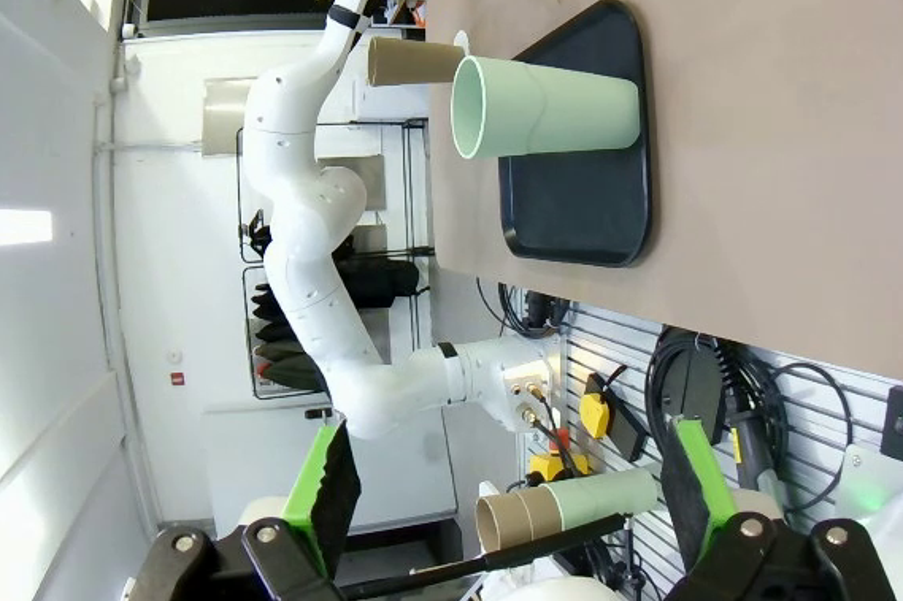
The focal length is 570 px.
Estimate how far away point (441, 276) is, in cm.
424.9
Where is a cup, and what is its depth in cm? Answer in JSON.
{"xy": [511, 107], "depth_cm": 43.9}
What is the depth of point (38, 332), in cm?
234.7
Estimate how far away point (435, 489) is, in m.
4.66
